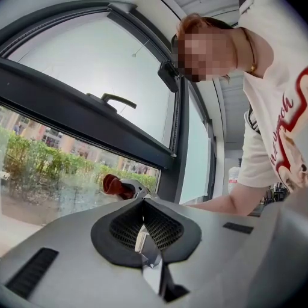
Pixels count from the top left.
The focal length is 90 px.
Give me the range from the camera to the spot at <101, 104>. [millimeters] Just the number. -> 207
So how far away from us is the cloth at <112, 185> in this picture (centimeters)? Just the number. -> 25.9
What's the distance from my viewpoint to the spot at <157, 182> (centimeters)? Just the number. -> 51.8
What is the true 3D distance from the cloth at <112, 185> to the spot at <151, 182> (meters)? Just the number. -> 0.282
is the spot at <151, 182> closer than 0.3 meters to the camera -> No
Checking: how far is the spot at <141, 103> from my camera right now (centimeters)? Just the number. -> 41.0
